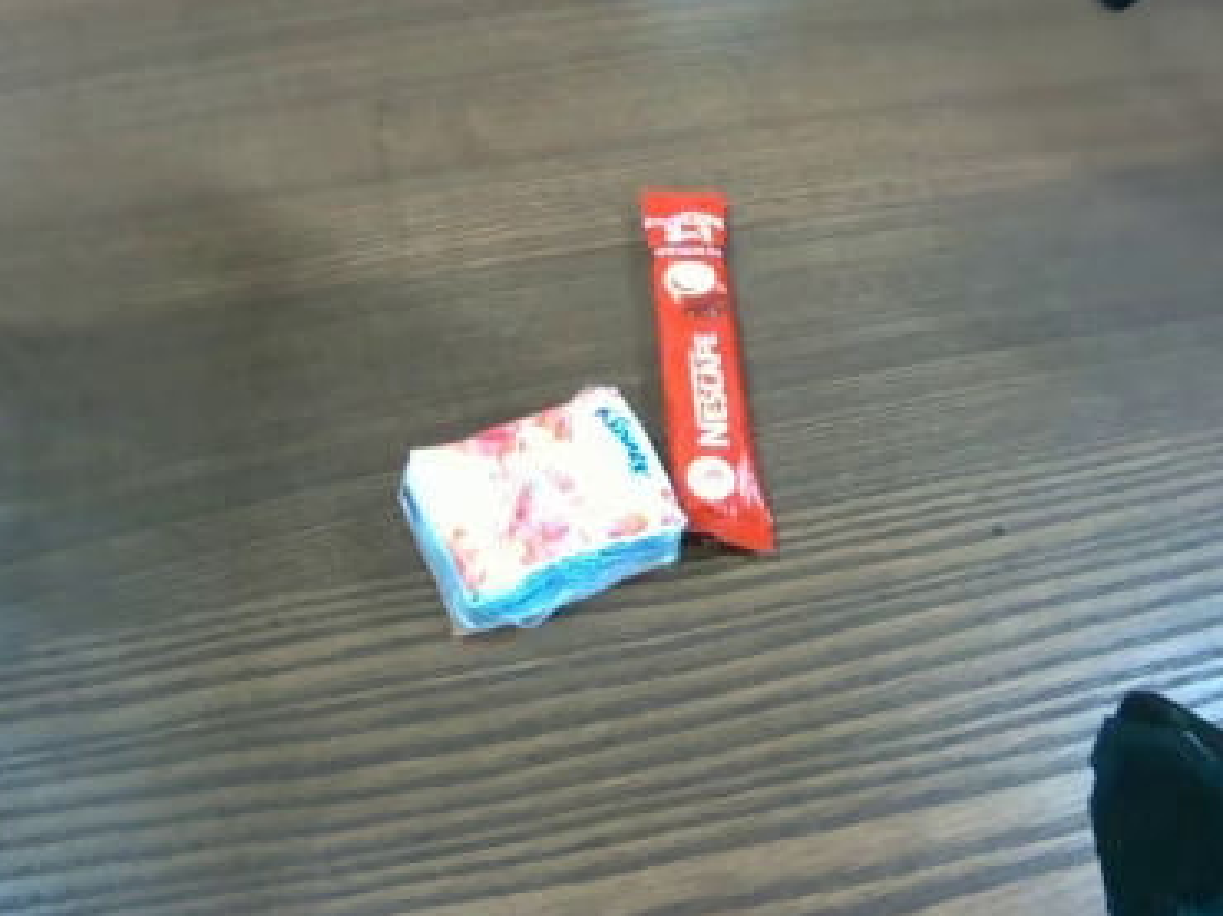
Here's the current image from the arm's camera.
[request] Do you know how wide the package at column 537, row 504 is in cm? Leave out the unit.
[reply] 7.1
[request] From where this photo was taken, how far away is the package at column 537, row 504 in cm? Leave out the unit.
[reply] 30.4
